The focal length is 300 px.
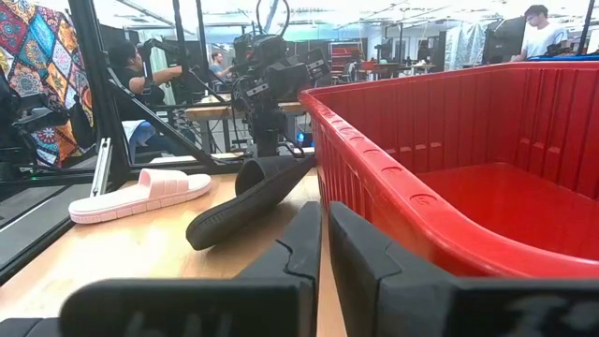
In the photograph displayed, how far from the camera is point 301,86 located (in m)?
0.559

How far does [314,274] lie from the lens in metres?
0.062

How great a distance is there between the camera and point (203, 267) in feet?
1.361

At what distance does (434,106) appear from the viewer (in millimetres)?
614

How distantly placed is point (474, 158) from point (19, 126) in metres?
1.030

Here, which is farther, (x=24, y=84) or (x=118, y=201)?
(x=24, y=84)

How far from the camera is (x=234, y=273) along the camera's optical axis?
1.305 feet

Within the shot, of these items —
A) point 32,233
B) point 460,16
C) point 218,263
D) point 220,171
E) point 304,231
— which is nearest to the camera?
point 304,231

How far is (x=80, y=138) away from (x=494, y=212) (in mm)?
4353

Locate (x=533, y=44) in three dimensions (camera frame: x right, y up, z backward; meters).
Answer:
(2.633, 1.376, -3.388)

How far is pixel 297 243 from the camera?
7.1 centimetres

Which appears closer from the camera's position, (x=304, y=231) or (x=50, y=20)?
(x=304, y=231)

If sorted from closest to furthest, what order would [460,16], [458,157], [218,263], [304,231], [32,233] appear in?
[304,231] → [218,263] → [32,233] → [458,157] → [460,16]

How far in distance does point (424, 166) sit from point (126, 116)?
0.694 m

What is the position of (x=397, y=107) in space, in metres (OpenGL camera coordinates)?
(0.196, 0.120, -0.608)

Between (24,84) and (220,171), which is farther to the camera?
(24,84)

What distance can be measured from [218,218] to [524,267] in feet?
1.215

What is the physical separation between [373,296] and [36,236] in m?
0.652

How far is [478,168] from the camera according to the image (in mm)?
647

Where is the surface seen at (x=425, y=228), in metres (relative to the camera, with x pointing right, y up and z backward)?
(0.043, -0.021, -0.104)

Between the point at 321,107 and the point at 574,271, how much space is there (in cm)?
32.8

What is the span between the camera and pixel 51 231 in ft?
1.730

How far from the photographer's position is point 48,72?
347.6cm
